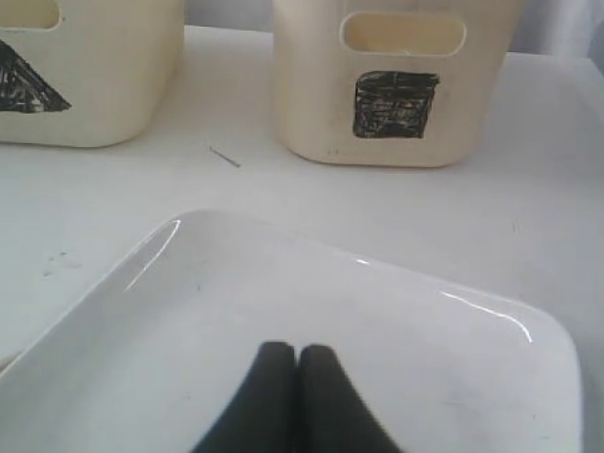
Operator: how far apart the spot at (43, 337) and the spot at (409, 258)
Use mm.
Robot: 222mm
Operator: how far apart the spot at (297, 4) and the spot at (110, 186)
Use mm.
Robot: 185mm
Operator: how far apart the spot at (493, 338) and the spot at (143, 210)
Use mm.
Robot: 243mm
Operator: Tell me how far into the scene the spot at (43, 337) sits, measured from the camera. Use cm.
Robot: 32.7cm
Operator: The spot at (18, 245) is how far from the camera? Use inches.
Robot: 16.4in
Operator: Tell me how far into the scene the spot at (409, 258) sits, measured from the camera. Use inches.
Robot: 16.7in
